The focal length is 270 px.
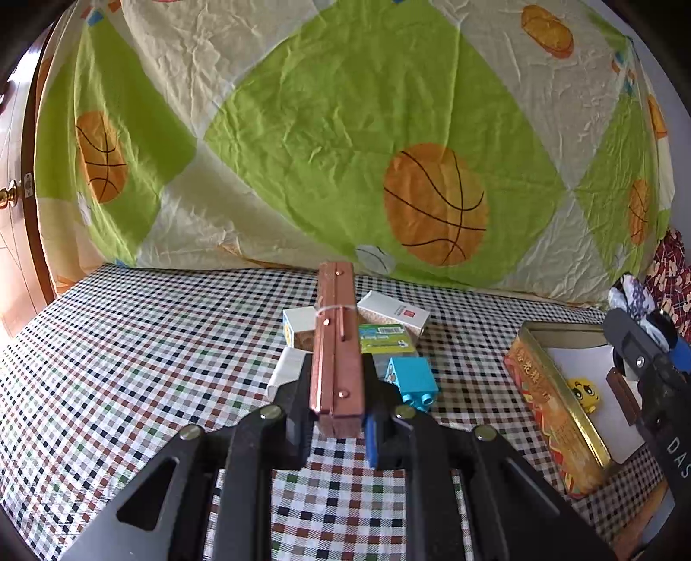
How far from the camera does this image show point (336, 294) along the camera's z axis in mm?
113

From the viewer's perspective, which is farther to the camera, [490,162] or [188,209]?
[188,209]

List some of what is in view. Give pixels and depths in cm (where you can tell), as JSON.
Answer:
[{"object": "white carton", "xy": [393, 315], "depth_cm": 27.4}, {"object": "gold tin", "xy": [557, 414]}, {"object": "wooden door", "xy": [17, 216]}, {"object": "checked tablecloth", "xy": [130, 345], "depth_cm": 21.4}, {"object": "long copper-brown bar", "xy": [337, 345], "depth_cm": 9.7}, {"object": "small printed cube", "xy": [298, 328], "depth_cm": 23.2}]

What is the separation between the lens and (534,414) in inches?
7.17

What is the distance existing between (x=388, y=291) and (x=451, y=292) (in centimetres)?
10.9

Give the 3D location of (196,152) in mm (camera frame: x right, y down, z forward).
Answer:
(-193, -195, 286)

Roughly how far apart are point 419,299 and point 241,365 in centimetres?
25.2

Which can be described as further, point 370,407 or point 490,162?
point 490,162

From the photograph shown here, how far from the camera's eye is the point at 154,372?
0.637 ft

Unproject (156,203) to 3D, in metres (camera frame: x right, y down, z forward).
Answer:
(-0.264, -0.134, 0.303)

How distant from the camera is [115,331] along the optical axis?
0.226 meters

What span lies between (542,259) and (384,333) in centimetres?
32.0

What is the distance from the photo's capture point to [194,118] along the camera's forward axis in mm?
250

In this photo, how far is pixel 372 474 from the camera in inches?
5.76

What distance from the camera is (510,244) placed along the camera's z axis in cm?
32.6

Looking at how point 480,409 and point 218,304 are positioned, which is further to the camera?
point 218,304

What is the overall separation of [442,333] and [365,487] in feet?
0.675

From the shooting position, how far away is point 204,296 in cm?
31.4
